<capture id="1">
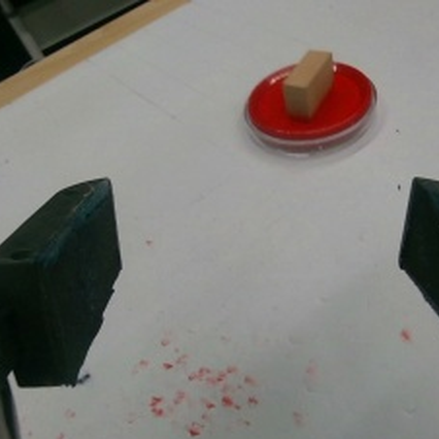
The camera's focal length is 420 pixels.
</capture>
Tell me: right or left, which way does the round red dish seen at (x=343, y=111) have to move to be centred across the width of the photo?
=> left
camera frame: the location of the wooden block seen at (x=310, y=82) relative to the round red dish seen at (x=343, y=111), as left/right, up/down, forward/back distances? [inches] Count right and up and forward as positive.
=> [-0.8, 0.4, -0.6]
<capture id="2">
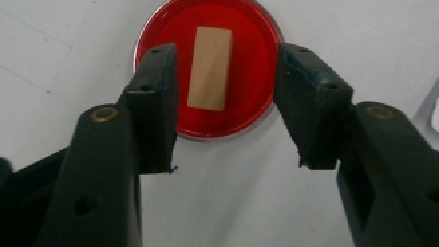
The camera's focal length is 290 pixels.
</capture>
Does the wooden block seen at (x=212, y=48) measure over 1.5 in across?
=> no
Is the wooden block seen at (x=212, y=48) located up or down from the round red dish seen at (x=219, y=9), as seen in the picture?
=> down
